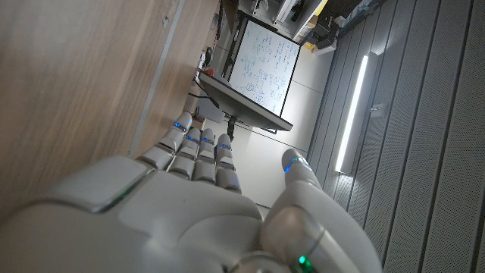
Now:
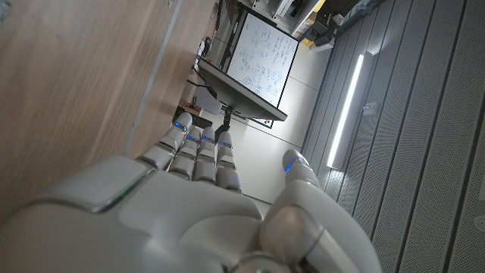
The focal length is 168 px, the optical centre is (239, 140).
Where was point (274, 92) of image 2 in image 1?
[277, 97]
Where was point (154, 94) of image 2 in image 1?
[153, 111]
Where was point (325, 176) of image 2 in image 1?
[333, 180]
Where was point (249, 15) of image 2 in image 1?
[250, 22]
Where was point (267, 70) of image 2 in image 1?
[269, 76]
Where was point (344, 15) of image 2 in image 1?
[345, 17]
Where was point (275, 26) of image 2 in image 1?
[276, 31]
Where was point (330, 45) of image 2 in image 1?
[333, 47]
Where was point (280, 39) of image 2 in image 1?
[282, 43]
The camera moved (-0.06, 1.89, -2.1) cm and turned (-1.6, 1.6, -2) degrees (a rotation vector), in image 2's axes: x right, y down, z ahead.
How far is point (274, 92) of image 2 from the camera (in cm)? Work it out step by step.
Match in image 1: (277, 97)
Lens distortion: small
Without the rotation = (277, 97) rotated by (1.6, -1.6, 2) degrees = (274, 94)
Shift in y = 94 - 92 = 2 px, too small to triangulate
Depth ≈ 217.7 cm
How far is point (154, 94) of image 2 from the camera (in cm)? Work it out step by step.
Match in image 1: (153, 111)
Lens distortion: small
Without the rotation = (153, 111) rotated by (1.6, -1.6, 2) degrees = (148, 103)
Shift in y = 103 - 94 = 9 px, too small to triangulate
Depth ≈ 31.9 cm
